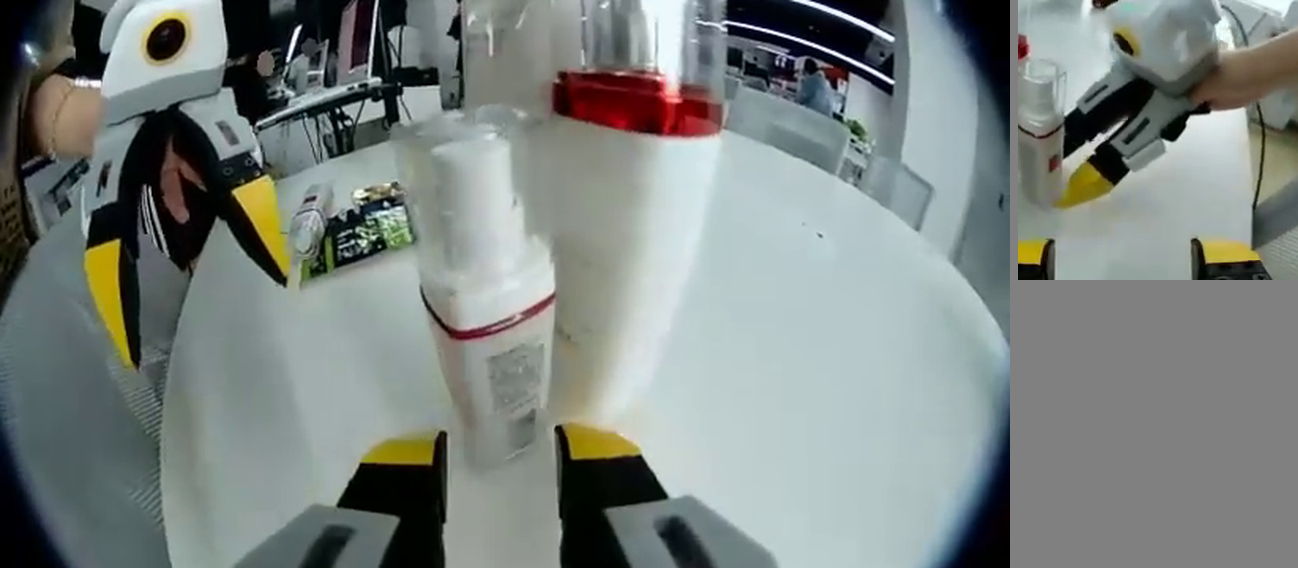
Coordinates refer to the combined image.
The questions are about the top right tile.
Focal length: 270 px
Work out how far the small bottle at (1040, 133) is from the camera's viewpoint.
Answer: 15.5 centimetres
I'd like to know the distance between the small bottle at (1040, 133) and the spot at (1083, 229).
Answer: 9.3 centimetres
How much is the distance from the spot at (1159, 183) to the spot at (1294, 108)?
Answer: 211.9 centimetres
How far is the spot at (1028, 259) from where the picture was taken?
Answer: 8.4 centimetres
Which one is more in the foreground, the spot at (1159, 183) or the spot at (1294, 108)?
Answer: the spot at (1159, 183)
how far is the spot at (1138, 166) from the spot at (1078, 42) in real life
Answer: 42.0 centimetres
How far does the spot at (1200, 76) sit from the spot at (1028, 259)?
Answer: 16.9 centimetres
